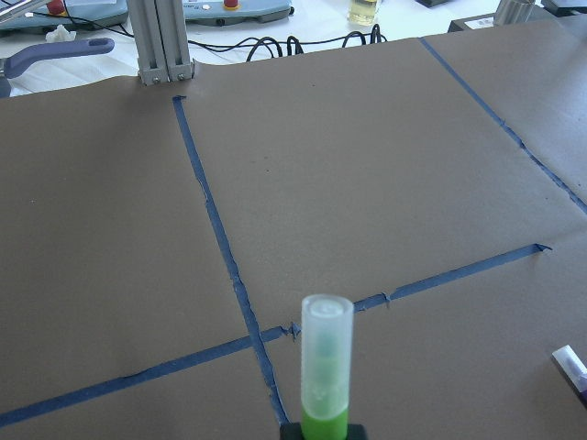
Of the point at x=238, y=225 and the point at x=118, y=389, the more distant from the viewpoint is the point at x=238, y=225.
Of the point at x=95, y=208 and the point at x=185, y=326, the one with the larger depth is the point at x=95, y=208.
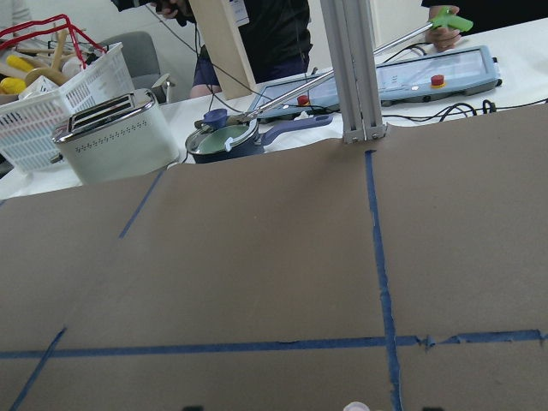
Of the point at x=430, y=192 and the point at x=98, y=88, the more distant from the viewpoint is the point at x=98, y=88.
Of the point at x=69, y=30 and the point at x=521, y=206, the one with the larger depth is the point at x=69, y=30.
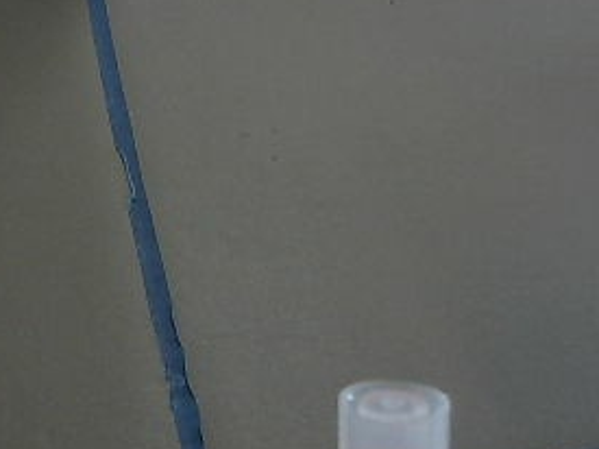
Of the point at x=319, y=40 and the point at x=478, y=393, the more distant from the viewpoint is the point at x=319, y=40.
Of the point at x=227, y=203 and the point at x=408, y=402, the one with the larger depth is the point at x=227, y=203.
